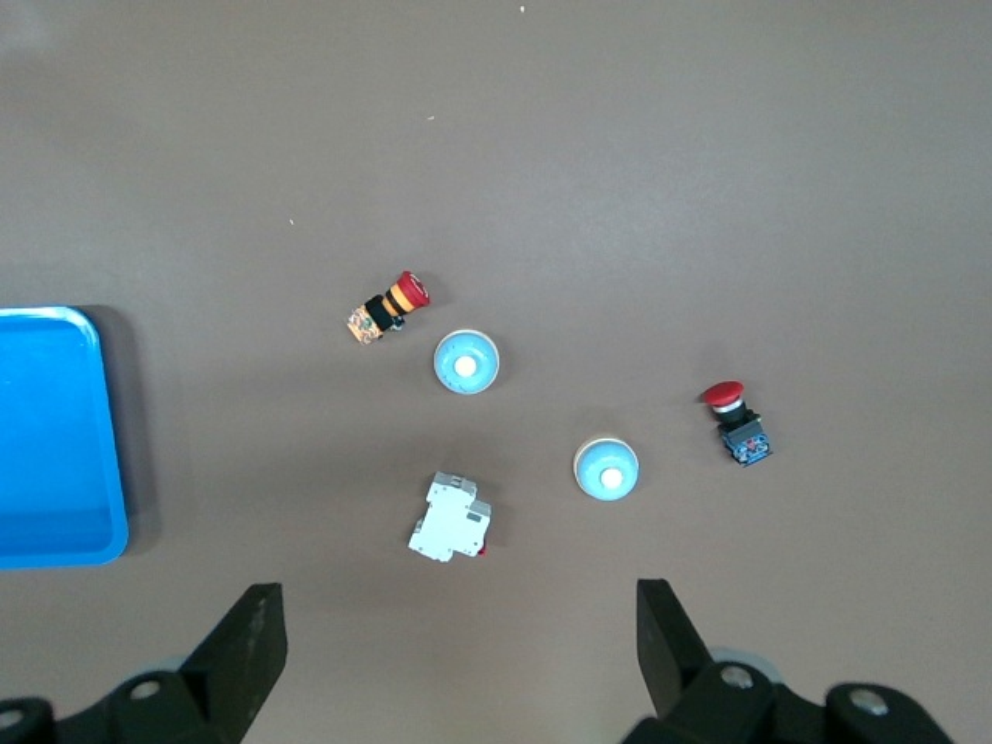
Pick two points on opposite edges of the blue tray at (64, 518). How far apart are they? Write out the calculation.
True span: about 26.2 cm
Edge pixels: (64, 307), (64, 564)
Span in pixels = 564 - 307 = 257 px
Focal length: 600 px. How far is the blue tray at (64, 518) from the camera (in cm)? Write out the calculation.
Depth = focal length * true span / span in pixels = 600 * 26.2 / 257 = 61.2 cm
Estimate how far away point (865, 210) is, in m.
0.566
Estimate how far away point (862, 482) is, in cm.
60.7
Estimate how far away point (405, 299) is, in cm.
55.8
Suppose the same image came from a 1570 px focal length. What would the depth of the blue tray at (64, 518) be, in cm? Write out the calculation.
Depth = focal length * true span / span in pixels = 1570 * 26.2 / 257 = 160.1 cm
